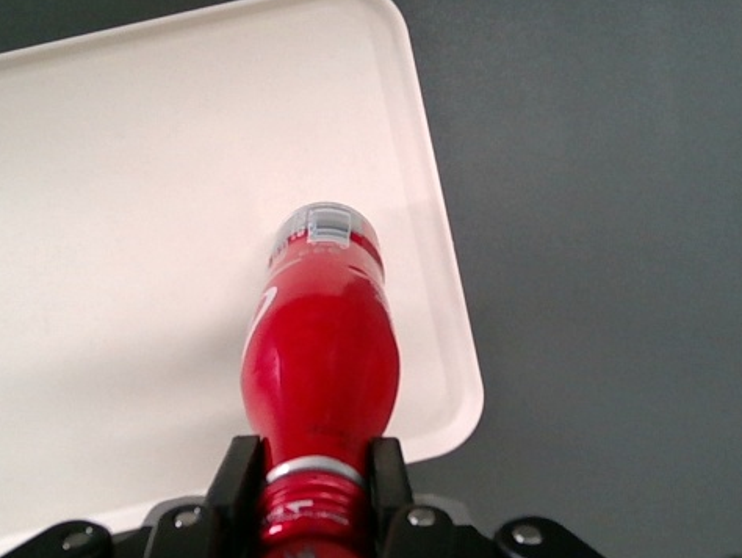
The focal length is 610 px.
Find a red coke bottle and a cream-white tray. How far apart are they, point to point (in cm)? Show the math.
Red coke bottle: pixel (323, 373), depth ≈ 15.2 cm
Cream-white tray: pixel (74, 262), depth ≈ 32.8 cm
Difference in the image plane ≈ 14.6 cm
Depth difference = 32.8 − 15.2 = 17.6 cm
Total distance = √(difference in the image plane² + depth difference²) = √(14.6² + 17.6²) = 22.9 cm
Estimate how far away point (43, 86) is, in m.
0.319
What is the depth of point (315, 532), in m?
0.114
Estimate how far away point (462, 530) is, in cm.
10.6
